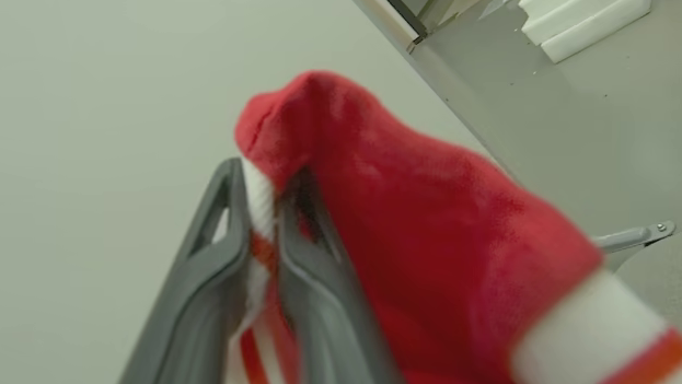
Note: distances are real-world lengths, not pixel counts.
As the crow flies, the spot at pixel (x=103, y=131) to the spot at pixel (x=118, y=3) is 203 mm.
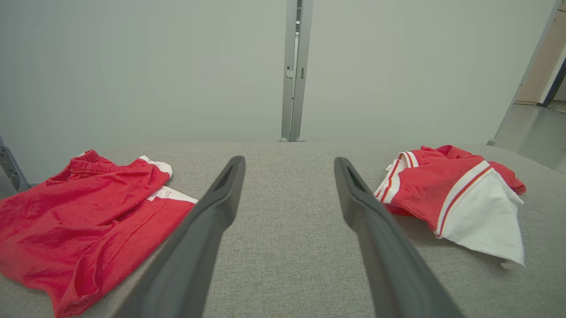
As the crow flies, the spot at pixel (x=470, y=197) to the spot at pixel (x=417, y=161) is 84 mm.
